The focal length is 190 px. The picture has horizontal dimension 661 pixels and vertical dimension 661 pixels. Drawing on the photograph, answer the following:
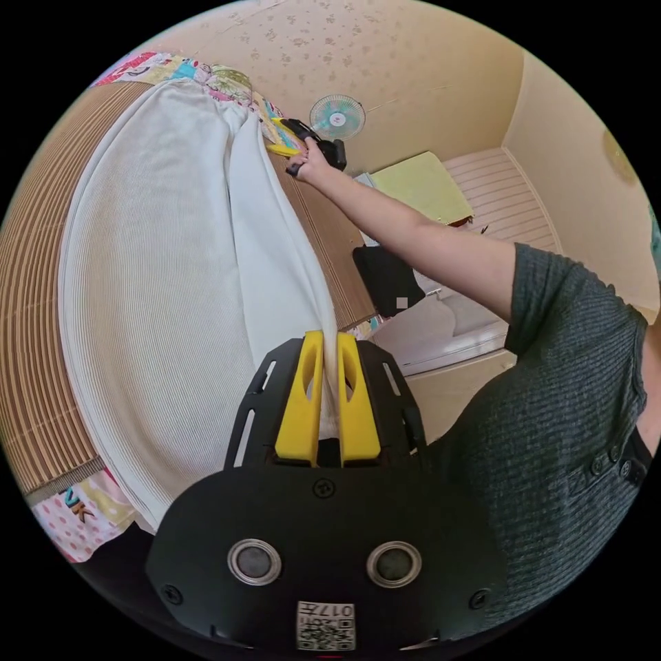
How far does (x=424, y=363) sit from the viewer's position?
10.724ft

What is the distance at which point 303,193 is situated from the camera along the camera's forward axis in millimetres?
766

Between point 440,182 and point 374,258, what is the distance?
2.38 metres

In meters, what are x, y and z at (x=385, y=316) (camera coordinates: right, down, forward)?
(0.300, -0.116, 1.116)

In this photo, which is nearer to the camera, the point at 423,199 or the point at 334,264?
the point at 334,264

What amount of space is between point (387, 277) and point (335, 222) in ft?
1.44

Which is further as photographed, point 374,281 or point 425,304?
point 425,304

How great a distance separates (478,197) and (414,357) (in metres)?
2.99

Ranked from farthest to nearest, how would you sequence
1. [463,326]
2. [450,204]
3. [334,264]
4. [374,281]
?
[463,326]
[450,204]
[374,281]
[334,264]

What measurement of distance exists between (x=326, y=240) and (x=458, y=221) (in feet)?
8.47

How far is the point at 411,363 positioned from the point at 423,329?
67.3 cm

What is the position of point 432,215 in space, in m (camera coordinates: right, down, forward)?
(1.376, -1.700, 2.207)

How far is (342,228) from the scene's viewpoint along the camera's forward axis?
1075 millimetres

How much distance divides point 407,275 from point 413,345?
7.707 ft

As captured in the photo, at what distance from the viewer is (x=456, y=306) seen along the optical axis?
9.076 feet

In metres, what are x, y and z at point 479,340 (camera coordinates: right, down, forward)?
(2.438, 0.075, 2.729)

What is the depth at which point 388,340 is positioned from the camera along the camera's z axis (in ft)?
11.22

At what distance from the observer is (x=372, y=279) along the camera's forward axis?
3.515ft

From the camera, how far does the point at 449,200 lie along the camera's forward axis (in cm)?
205.4

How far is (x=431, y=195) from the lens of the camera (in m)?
2.12

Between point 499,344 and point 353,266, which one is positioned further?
point 499,344

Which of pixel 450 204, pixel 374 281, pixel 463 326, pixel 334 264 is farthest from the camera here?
pixel 463 326

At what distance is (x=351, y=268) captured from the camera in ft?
3.20
